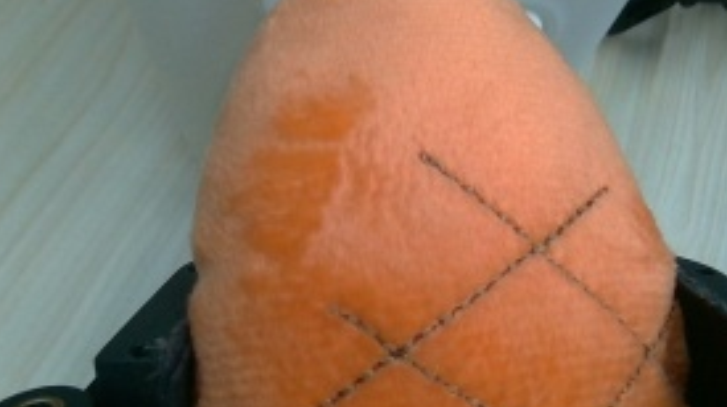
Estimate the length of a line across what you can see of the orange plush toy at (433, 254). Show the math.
Actual size ≈ 6.0 cm
Edges: (199, 266), (661, 243)
Size in the image = √((661 - 199)² + (266 - 243)²) = 463 px
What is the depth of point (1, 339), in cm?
23.3
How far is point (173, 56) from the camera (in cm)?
17.5
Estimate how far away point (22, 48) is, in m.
0.286
